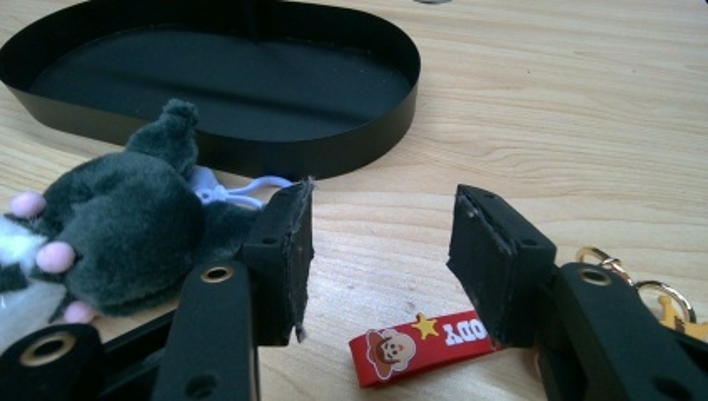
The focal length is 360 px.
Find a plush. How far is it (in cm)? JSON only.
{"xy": [107, 238], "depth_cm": 12.8}
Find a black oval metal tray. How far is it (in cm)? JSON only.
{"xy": [296, 72], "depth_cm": 27.0}
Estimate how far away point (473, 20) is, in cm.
32.5
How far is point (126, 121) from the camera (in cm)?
20.3
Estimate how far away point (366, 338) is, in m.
0.13
